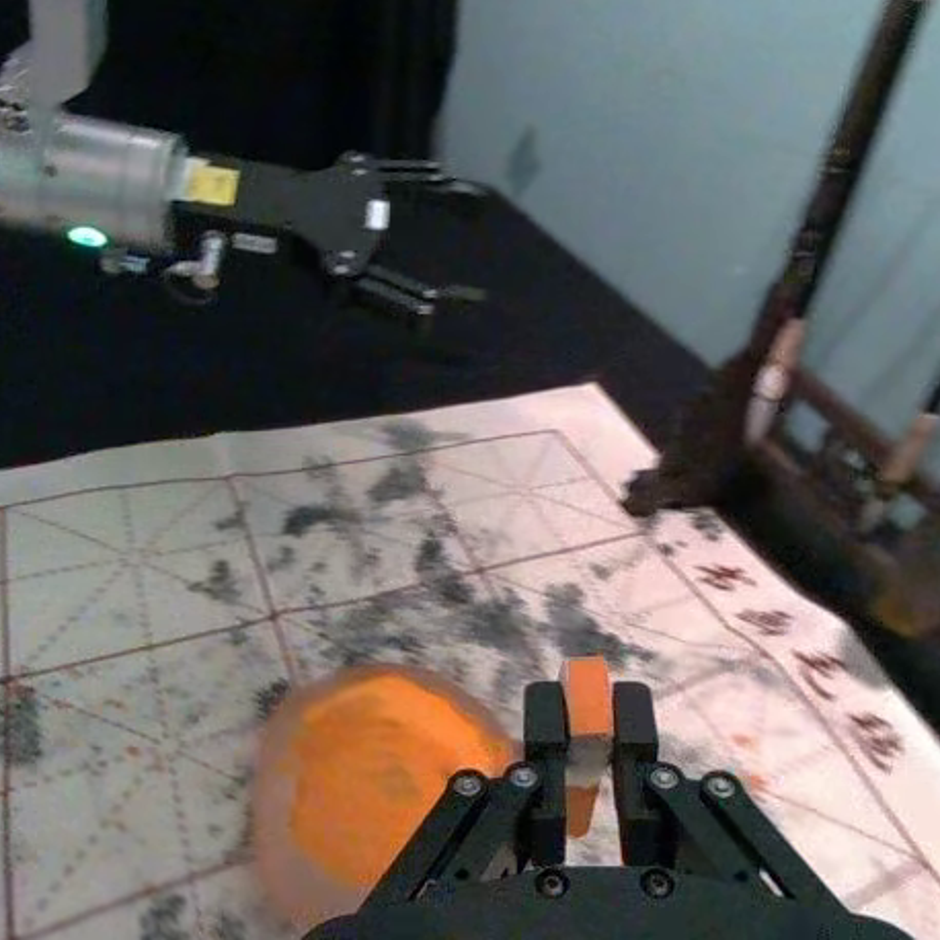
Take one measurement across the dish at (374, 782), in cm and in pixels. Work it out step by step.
Real span ≈ 8.9 cm
Edges: (254, 861), (448, 683)
Span in the image = √((448 − 254)² + (861 − 683)²) = 263 px
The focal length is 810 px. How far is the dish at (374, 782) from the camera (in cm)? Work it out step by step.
Distance from the camera = focal length × real span / span in the image = 810 × 8.9 / 263 = 27.4 cm
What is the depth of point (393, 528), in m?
0.407
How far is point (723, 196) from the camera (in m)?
0.582
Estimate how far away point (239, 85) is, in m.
0.844
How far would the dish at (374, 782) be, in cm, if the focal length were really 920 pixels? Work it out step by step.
Distance from the camera = focal length × real span / span in the image = 920 × 8.9 / 263 = 31.1 cm
